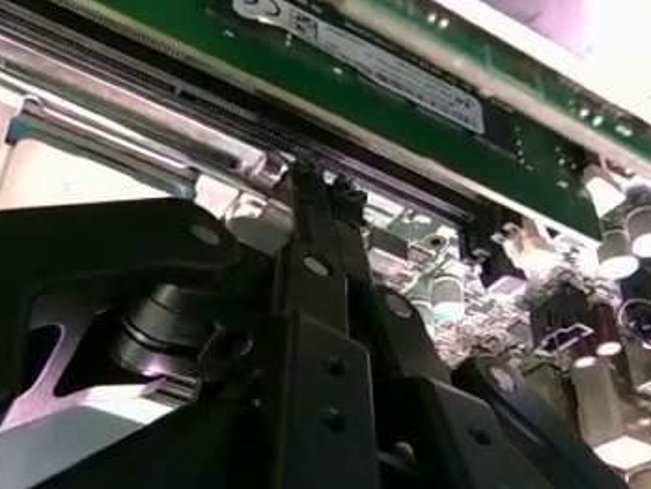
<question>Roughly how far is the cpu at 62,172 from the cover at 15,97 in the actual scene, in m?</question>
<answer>The distance is about 0.020 m.</answer>
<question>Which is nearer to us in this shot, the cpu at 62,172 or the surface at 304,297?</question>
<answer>The surface at 304,297 is closest.</answer>
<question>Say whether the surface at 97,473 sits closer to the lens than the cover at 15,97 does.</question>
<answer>Yep.</answer>
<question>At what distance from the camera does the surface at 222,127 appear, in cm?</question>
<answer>Its depth is about 15.5 cm.</answer>
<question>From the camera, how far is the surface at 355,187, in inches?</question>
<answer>It's 6.4 in away.</answer>
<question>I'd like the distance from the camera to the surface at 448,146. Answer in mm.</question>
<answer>It's 122 mm away.</answer>
